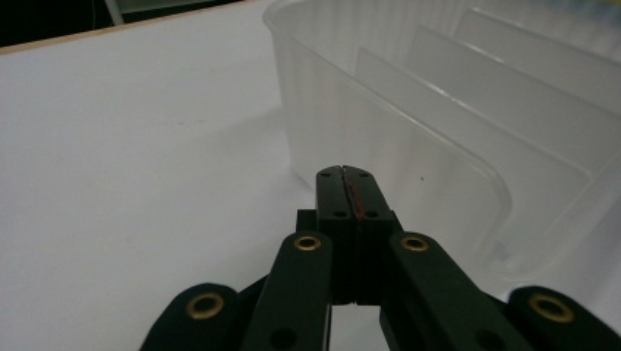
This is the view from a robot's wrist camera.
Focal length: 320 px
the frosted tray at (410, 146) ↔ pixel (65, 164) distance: 21 centimetres
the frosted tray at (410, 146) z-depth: 9 centimetres
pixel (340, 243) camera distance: 8 centimetres
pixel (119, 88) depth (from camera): 25 centimetres
